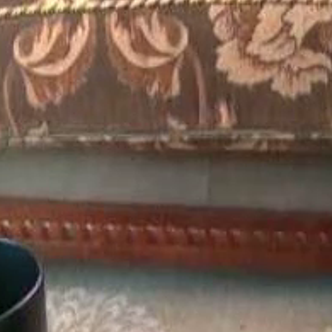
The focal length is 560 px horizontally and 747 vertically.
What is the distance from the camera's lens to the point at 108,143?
37.19 inches

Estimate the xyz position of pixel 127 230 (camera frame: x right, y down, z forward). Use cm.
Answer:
(-7.2, 9.2, 103.1)

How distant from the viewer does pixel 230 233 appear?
101.4cm

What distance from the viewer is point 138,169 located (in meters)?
1.015

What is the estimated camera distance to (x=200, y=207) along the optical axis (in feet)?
3.372

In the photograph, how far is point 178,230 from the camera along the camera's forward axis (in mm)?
1022

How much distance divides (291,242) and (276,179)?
93 mm

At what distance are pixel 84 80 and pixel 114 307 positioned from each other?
348 millimetres

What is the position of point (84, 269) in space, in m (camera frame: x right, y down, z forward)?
(-0.177, 0.172, 1.209)

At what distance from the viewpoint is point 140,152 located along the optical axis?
100.2 centimetres

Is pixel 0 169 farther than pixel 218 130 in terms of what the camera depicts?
Yes

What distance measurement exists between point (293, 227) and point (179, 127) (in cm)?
26.6

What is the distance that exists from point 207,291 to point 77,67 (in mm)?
434

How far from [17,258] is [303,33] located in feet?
1.710

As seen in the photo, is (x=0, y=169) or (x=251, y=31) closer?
(x=251, y=31)

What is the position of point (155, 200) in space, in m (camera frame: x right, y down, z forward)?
(-0.018, 0.049, 1.032)

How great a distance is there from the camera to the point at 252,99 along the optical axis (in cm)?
89.6

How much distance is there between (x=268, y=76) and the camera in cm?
89.3

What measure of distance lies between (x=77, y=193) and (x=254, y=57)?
0.377 m

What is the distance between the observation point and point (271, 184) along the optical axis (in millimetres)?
1004
